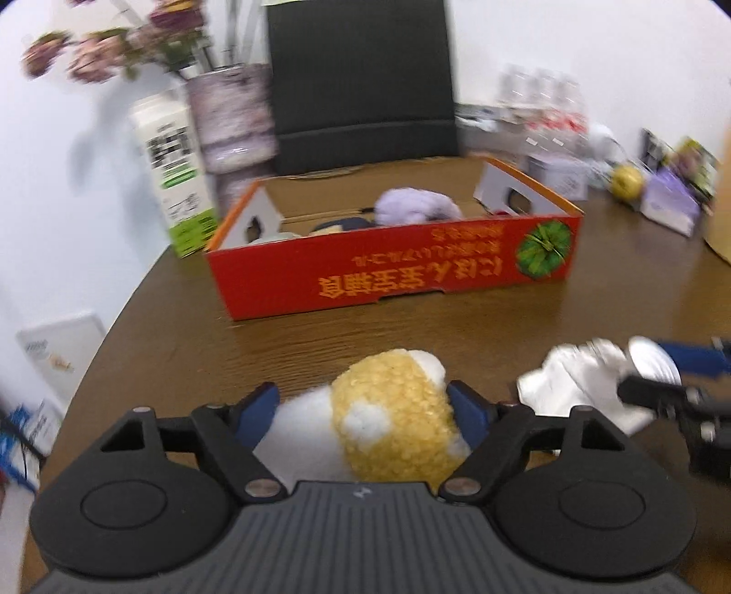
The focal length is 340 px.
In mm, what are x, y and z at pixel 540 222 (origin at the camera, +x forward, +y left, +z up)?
(253, -148, 70)

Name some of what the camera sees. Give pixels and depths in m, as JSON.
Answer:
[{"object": "lilac plush", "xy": [416, 208], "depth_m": 0.298}, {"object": "red cardboard box", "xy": [393, 269], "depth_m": 0.272}]

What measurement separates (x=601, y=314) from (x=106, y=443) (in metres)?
0.33

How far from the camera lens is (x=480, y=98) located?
1.651 feet

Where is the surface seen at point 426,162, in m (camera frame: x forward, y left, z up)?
(0.433, -0.085, 0.196)

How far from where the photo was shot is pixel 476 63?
1.523ft

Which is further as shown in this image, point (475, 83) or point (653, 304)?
point (475, 83)

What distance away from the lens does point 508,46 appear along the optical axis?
0.44m

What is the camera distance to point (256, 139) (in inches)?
16.06

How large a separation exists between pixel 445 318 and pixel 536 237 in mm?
107

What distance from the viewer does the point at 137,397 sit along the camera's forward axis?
22.5 centimetres

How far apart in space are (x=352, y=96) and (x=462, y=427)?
0.43 m

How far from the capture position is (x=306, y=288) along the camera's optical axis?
0.902ft

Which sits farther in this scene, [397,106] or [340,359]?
[397,106]

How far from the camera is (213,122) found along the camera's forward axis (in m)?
0.37

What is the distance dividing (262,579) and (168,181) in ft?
1.51

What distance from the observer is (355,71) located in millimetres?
376

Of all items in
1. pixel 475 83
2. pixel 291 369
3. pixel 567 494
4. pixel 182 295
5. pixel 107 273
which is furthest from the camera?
pixel 107 273
